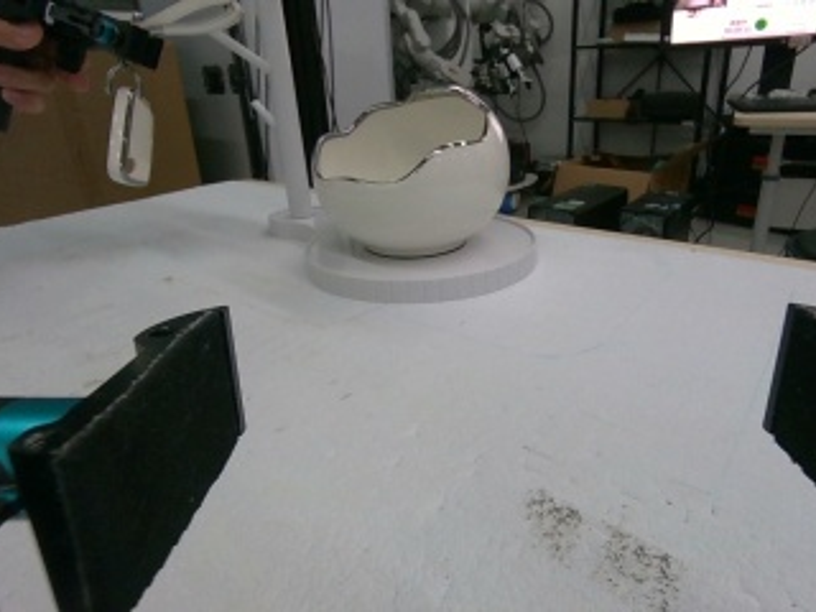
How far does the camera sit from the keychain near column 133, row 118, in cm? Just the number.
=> 38.3
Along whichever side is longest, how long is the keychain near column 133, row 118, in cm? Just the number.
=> 8.7
